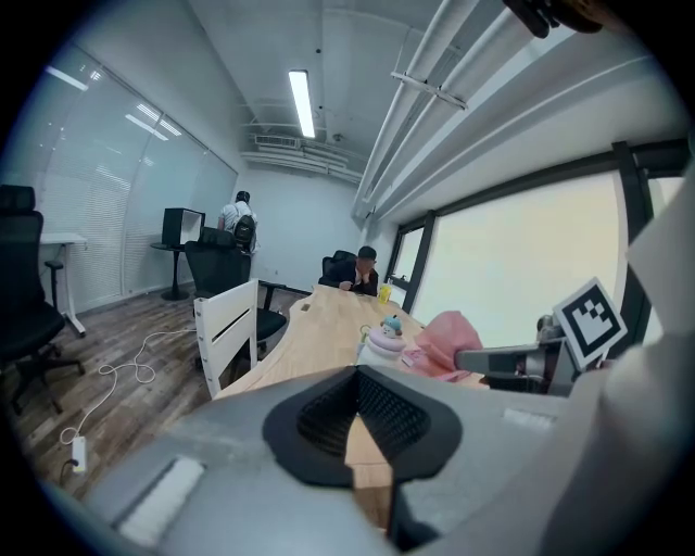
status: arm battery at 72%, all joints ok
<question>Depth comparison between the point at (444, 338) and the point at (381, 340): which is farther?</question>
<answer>the point at (381, 340)</answer>
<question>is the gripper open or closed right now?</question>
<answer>it looks open</answer>
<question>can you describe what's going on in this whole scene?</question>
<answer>it's an office-like room with a long light wood table, dark office chairs and a wood-look floor. one person is sitting at the far end of the table with a hand up to their face, and another with a backpack is standing further back on the left. a gripper is in the foreground, with a small figure and something pink on the table near it.</answer>
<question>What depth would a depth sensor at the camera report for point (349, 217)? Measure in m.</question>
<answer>approximately 3.56 m</answer>
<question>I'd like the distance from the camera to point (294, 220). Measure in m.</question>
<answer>approximately 3.43 m</answer>
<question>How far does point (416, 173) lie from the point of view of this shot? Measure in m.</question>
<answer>approximately 1.36 m</answer>
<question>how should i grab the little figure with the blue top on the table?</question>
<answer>gently, around its body</answer>
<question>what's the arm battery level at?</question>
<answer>the arm battery is at 72%.</answer>
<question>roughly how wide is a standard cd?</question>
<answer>a standard cd is about 12 centimeters across.</answer>
